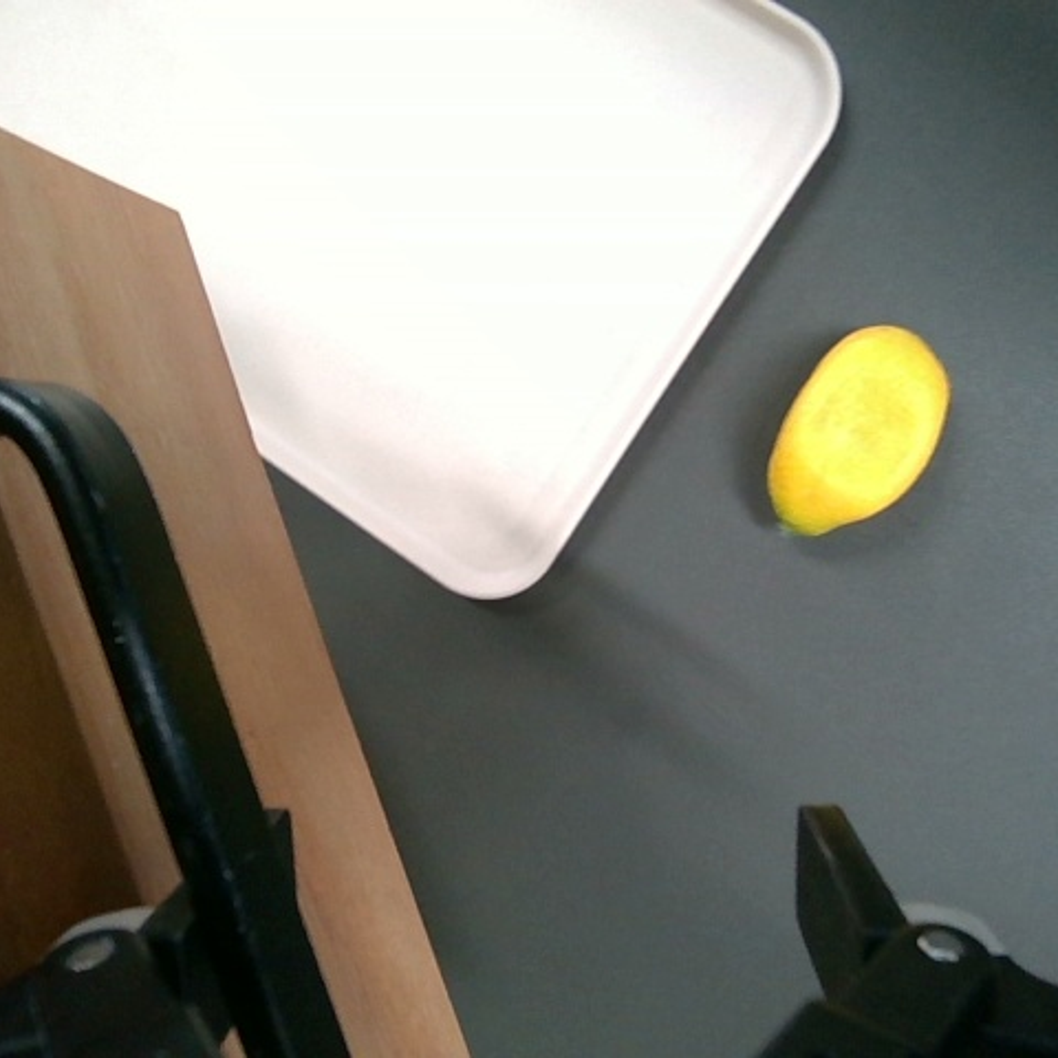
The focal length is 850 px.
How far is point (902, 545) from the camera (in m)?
0.35
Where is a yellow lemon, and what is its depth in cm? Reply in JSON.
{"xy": [862, 424], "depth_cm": 31.1}
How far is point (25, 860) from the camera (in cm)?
12.1
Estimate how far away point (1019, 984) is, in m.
0.10
